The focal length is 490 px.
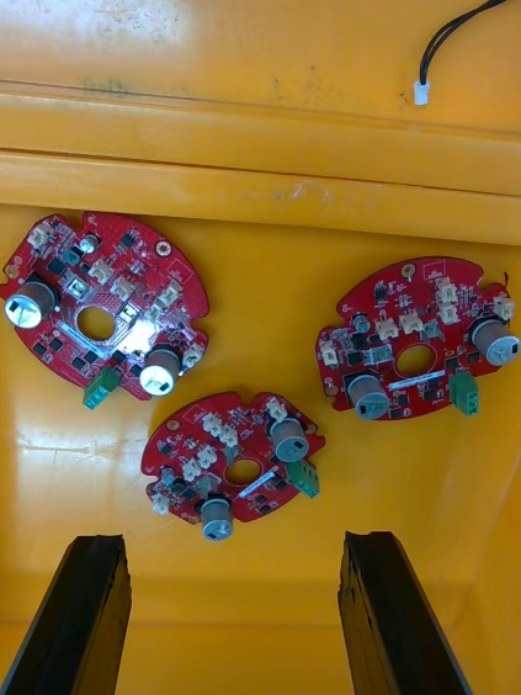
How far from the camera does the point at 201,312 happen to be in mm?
214

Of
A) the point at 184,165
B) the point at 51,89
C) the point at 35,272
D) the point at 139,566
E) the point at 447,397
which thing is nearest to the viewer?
the point at 184,165

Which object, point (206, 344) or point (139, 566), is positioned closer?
point (206, 344)

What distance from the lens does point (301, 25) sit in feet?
0.588

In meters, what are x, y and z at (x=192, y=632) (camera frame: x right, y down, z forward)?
(-0.044, 0.182, 0.315)

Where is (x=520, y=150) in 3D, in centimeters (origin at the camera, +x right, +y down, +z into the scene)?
(10.6, -8.0, 19.7)

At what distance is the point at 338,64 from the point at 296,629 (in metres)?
0.326

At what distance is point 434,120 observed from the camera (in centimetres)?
19.8

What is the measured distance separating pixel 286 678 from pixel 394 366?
207 millimetres

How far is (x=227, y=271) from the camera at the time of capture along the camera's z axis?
8.58 inches

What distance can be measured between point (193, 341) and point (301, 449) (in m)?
0.072

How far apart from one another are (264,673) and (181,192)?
29.4cm

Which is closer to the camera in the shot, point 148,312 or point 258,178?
point 258,178

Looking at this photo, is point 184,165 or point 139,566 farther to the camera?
point 139,566

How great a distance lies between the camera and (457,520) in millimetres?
297

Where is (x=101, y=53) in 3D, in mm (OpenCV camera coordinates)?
(-62, -114, 178)

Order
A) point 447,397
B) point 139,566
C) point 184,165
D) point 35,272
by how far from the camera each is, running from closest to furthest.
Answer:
point 184,165 < point 35,272 < point 447,397 < point 139,566

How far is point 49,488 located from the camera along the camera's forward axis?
265mm

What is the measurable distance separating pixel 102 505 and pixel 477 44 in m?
0.285

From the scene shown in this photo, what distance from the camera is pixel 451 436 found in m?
0.269

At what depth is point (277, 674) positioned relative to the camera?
11.93 inches

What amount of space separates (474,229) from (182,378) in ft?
0.482

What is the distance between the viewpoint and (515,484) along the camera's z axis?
0.283m
